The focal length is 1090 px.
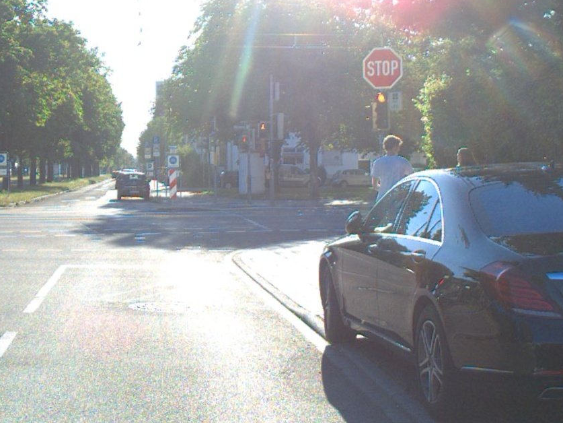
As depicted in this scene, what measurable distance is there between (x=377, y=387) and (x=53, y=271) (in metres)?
9.29

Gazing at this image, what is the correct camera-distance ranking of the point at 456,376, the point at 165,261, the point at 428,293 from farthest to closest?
the point at 165,261 → the point at 428,293 → the point at 456,376

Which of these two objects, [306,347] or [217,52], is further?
[217,52]

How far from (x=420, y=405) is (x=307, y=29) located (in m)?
41.7

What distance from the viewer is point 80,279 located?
1522 cm

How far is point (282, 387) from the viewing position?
25.3ft

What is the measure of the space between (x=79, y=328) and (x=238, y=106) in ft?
141

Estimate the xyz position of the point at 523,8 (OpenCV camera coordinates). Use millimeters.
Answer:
(4478, -3606, 20687)

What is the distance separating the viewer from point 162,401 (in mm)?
7211

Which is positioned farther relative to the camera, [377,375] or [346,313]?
[346,313]

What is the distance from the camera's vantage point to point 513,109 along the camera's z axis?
57.4 feet

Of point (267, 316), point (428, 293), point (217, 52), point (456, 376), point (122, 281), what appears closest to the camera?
point (456, 376)

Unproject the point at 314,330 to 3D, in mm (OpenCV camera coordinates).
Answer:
(311, 1095, 10683)

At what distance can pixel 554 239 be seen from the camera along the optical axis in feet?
19.9

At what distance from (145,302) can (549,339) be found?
7062mm

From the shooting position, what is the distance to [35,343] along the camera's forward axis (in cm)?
909

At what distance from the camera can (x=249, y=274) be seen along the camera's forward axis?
16656 mm

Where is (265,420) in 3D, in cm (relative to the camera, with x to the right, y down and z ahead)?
(-10, 121, 666)

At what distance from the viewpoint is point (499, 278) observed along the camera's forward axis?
6227 millimetres

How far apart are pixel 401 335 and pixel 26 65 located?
4808 cm

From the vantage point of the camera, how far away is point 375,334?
966cm

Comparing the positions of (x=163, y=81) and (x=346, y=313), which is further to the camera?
(x=163, y=81)

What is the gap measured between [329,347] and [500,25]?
13198 millimetres
